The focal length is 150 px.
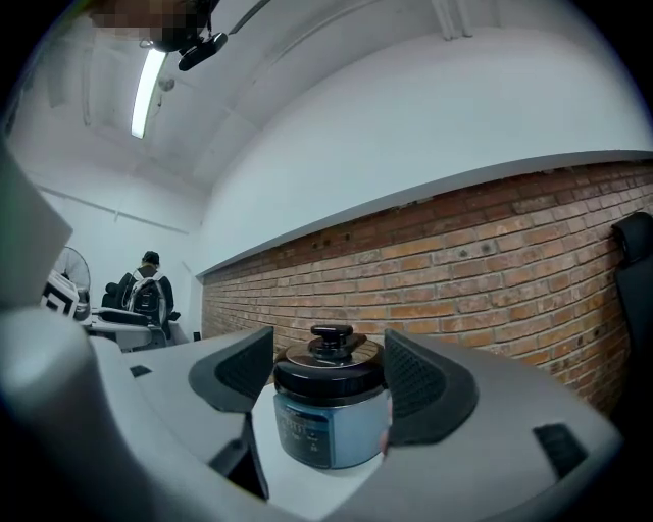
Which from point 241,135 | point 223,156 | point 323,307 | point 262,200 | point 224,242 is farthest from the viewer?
point 223,156

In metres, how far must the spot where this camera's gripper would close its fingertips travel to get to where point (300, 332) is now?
0.758

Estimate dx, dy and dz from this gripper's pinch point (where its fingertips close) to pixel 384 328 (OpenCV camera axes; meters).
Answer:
(0.226, 0.222, 0.430)

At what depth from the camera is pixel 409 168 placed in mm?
453

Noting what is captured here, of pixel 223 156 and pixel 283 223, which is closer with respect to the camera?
pixel 283 223

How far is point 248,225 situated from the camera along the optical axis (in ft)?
3.474

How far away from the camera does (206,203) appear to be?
2.533 m

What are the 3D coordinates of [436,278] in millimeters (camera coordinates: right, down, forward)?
(380, 78, 469)

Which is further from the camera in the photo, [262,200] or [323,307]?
[262,200]

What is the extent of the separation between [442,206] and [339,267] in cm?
50.1

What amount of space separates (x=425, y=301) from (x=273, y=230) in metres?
0.796

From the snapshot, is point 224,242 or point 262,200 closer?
point 262,200

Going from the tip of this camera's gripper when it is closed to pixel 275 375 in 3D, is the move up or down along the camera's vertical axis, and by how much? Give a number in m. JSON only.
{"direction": "down", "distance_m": 0.169}

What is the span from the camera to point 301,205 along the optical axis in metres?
0.738

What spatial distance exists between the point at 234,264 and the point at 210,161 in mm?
1974

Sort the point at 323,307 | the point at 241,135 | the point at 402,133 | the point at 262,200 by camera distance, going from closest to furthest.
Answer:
the point at 402,133 → the point at 323,307 → the point at 262,200 → the point at 241,135

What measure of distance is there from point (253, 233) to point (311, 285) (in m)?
0.547

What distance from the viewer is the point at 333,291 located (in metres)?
0.706

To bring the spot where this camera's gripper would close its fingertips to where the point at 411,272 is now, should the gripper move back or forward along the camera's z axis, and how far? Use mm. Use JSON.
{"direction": "forward", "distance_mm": 418}

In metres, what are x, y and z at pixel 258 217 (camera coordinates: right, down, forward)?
(-0.459, -0.262, 0.989)

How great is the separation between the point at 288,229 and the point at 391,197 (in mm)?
501

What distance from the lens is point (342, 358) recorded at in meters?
0.255

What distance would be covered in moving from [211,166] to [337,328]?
313.3 centimetres

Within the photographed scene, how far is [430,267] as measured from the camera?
0.489 meters

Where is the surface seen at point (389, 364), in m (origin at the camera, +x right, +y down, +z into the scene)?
(0.038, 0.065, 0.078)

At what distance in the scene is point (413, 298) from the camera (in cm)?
50.0

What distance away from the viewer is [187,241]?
217.2 centimetres
